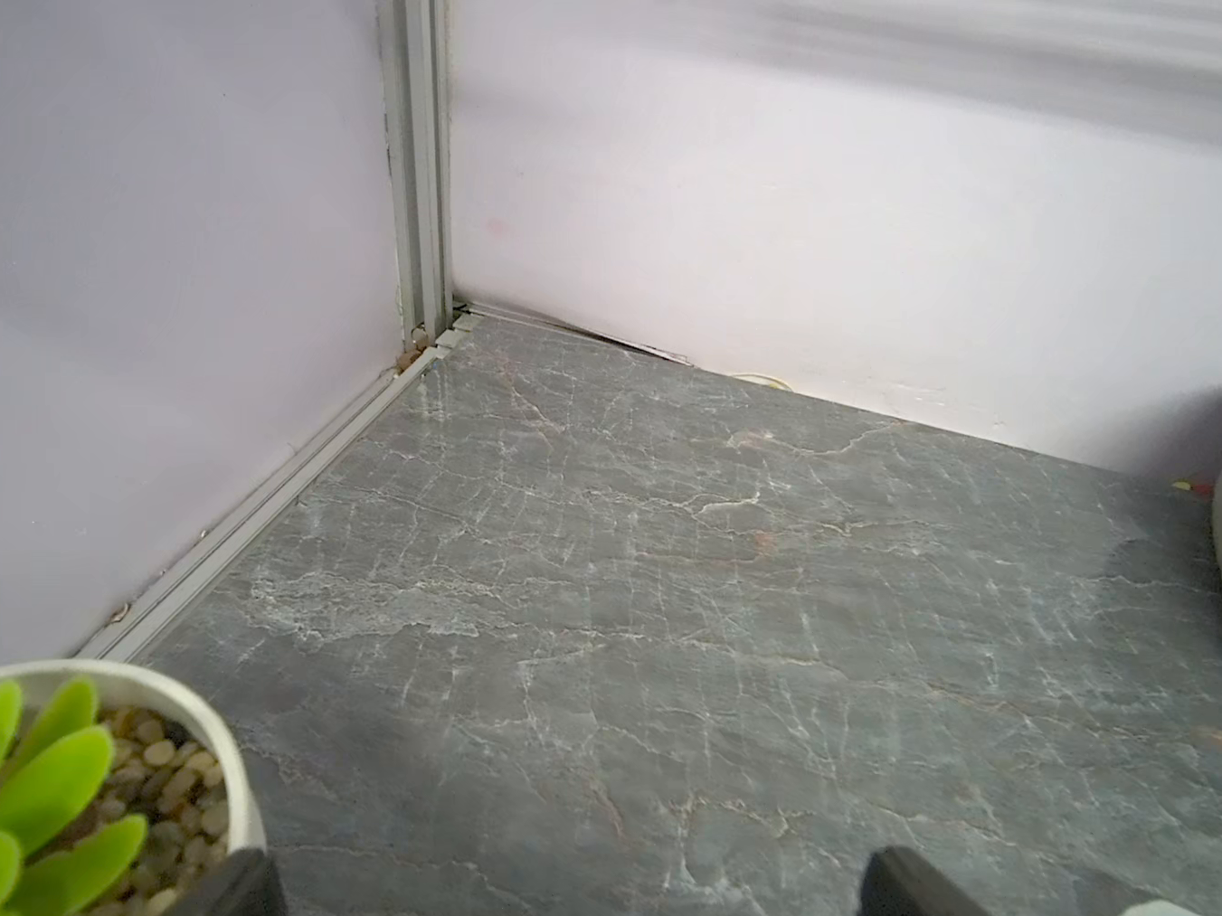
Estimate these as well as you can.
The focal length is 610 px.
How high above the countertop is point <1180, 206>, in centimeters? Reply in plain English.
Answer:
It's 12.8 centimetres up.
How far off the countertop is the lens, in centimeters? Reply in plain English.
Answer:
The camera is at 19.9 centimetres.
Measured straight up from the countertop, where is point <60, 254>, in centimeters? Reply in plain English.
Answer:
Its height is 10.5 centimetres.
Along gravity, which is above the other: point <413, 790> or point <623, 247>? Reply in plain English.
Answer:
Point <623, 247> is higher.
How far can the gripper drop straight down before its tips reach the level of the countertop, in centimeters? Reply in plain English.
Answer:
The drop is 9.8 centimetres.
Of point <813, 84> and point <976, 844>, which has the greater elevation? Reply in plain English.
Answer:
It's point <813, 84>.
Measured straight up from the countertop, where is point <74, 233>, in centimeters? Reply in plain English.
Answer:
It's 11.0 centimetres up.
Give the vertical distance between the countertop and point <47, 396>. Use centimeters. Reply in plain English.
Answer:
Its height is 6.4 centimetres.
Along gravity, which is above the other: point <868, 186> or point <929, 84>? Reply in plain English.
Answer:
Point <929, 84> is higher.
